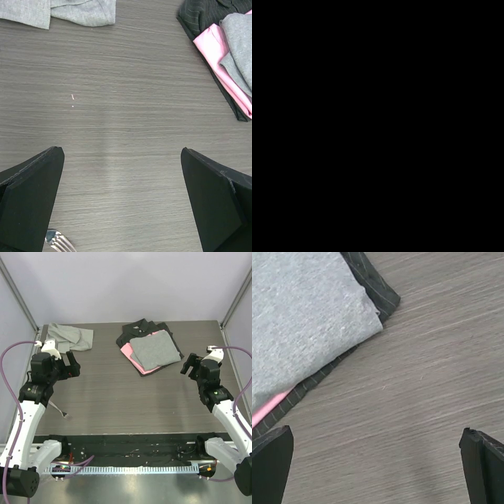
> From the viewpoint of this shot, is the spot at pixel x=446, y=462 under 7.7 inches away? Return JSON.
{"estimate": false}
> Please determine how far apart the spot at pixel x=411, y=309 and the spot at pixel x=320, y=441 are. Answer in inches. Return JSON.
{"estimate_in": 7}
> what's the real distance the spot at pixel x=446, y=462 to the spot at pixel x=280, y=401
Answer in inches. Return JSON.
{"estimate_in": 7}
